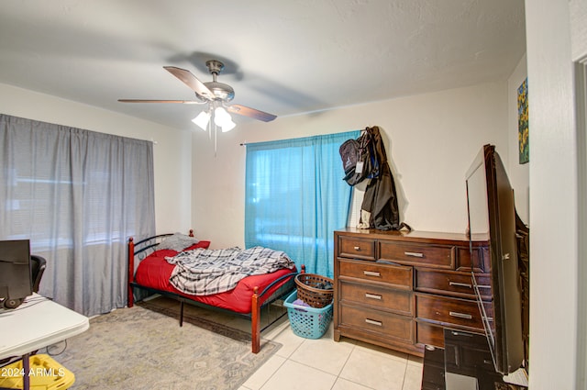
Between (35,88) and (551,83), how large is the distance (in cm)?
385

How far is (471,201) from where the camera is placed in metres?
1.39

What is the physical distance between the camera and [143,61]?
1.99m

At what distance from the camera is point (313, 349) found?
7.72 ft

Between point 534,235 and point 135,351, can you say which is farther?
point 135,351

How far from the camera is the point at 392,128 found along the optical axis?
2771mm

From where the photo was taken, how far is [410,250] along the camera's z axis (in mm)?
2143

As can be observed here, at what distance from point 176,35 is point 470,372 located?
2.47 m

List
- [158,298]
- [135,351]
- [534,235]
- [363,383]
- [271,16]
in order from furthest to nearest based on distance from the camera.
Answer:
[158,298] → [135,351] → [363,383] → [271,16] → [534,235]

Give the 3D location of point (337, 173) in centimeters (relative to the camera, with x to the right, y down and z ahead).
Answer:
(53, -25, 300)

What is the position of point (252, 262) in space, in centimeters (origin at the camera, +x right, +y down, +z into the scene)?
(-47, 79, 290)

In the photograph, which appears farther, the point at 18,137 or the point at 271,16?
the point at 18,137

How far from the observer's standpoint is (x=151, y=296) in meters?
3.59

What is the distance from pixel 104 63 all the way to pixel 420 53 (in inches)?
98.3

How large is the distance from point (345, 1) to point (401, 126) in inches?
64.7

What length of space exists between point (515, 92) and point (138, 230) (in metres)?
4.44

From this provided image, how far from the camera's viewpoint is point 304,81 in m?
2.34

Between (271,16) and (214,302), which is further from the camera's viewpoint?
(214,302)

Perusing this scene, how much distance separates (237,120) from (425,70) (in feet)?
7.93

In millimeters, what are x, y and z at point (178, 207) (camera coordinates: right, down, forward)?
(-1889, 211, 4109)

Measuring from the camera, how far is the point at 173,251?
11.4 feet

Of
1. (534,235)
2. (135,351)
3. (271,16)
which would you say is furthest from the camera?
(135,351)

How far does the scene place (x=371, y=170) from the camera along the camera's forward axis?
107 inches
